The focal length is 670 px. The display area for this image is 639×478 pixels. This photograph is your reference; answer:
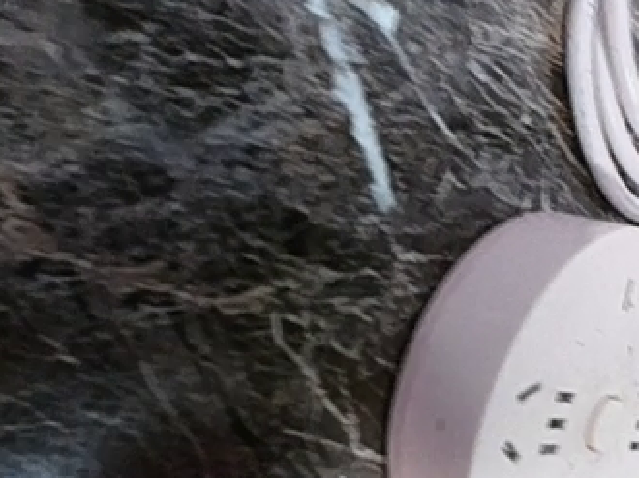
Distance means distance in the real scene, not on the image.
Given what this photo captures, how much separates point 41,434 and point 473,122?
11.6cm

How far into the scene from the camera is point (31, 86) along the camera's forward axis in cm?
10.0

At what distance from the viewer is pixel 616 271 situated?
14.5cm

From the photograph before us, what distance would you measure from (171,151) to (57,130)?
2.1 centimetres

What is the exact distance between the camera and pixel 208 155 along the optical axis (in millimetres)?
119

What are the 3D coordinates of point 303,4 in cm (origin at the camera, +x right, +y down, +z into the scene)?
(-0.3, -4.6, 12.6)

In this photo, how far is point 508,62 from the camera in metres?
0.16

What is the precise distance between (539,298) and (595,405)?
0.133 ft

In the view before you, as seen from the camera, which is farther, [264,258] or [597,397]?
[597,397]

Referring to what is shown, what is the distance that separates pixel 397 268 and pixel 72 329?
0.235ft

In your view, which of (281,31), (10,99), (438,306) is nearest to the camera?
(10,99)

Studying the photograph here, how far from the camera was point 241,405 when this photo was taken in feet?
0.42

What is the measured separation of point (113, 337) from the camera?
113 millimetres

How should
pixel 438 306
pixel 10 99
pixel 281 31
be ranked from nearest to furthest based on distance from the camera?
pixel 10 99 < pixel 281 31 < pixel 438 306

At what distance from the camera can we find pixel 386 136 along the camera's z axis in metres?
0.14

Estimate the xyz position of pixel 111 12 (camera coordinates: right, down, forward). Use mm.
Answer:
(-35, -40, 106)

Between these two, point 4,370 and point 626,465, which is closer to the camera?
point 4,370

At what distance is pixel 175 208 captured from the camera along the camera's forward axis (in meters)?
0.12

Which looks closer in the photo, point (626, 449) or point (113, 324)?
point (113, 324)

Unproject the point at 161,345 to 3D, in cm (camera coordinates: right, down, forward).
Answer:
(-2.9, 1.9, 11.8)

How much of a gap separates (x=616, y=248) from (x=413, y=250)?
0.05 meters

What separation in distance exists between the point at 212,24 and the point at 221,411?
7.4 centimetres

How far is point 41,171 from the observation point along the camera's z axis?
0.338ft
